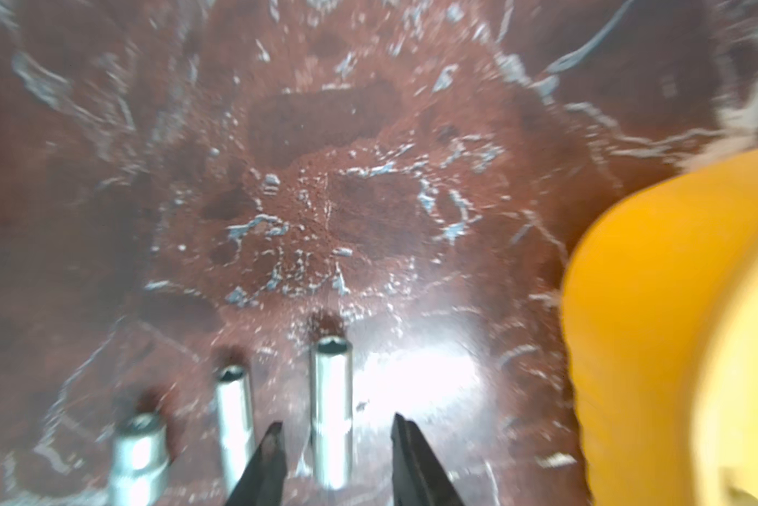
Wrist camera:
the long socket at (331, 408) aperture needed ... 0.015 m
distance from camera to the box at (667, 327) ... 0.088 m
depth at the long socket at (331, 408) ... 0.128 m
